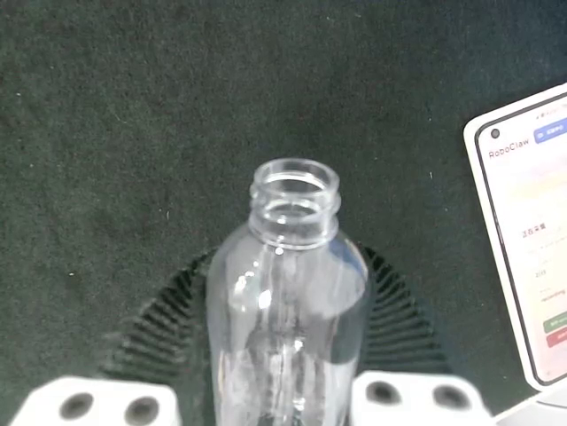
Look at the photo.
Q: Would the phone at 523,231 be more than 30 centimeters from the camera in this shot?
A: No
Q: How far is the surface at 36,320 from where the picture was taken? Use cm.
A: 18.8 centimeters
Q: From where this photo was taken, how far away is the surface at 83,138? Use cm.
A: 17.8 centimeters
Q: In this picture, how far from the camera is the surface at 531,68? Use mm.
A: 197 millimeters
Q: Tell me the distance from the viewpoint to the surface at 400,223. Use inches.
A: 8.0 inches
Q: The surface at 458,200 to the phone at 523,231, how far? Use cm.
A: 3.8 centimeters
